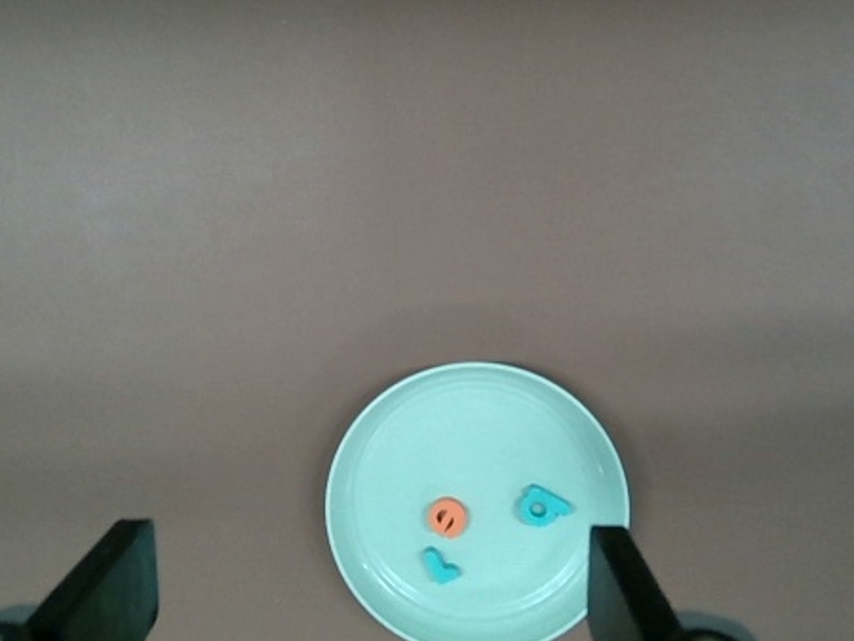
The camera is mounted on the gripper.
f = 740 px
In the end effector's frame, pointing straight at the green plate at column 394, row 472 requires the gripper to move down.
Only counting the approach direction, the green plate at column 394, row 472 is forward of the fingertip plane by 325 mm.
